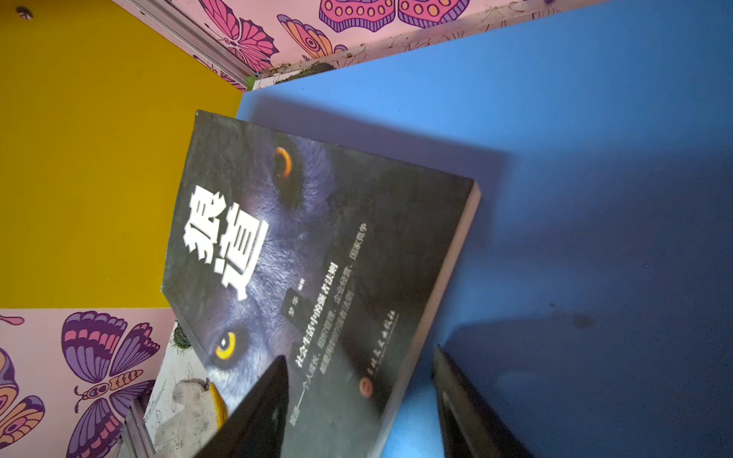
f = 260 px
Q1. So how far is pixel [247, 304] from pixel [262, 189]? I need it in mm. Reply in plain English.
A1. The distance is about 63 millimetres.

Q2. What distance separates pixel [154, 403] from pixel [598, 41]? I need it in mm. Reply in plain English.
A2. They're about 755 millimetres apart.

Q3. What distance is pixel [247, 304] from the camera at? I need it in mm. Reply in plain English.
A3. Roughly 145 millimetres from the viewpoint.

